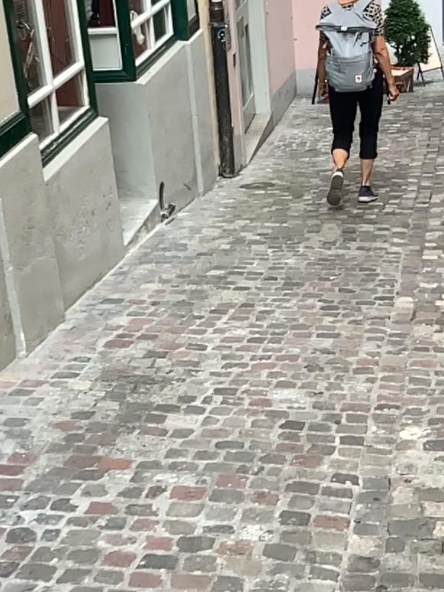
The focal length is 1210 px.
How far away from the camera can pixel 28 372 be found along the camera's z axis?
15.0 ft

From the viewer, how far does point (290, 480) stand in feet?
11.9

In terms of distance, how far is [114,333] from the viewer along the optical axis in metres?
5.00

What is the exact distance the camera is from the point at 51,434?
3990mm

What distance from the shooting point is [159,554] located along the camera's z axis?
3.19m

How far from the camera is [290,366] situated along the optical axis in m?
4.58

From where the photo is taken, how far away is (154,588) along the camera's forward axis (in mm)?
3014
